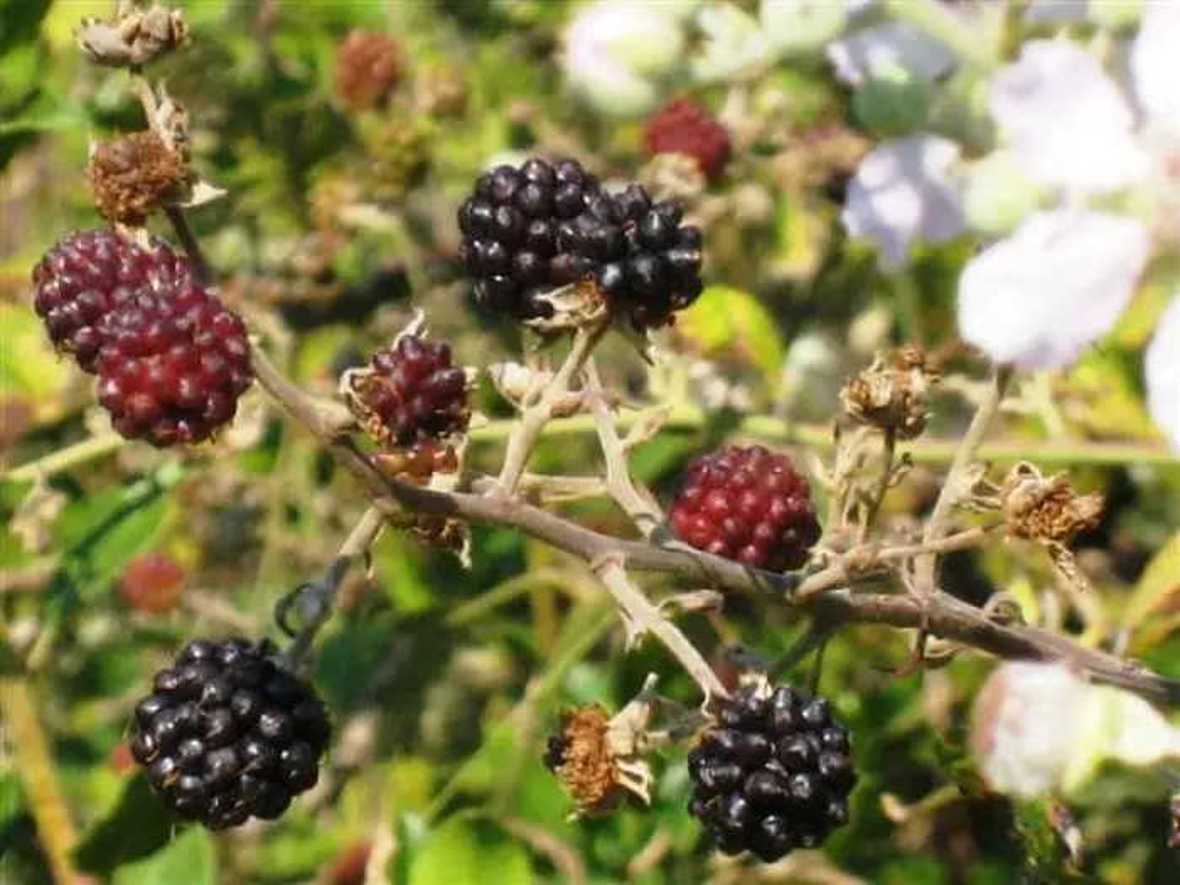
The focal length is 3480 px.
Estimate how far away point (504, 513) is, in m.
0.313
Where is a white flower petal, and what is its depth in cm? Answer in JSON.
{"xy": [1051, 287], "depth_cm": 29.2}
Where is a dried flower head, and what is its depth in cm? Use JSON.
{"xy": [602, 756], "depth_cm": 32.0}
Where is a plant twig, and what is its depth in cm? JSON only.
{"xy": [619, 462], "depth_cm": 32.7}
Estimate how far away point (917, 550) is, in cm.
31.1
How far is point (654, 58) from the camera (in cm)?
36.8
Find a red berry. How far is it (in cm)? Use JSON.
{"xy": [95, 285], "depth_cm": 31.9}
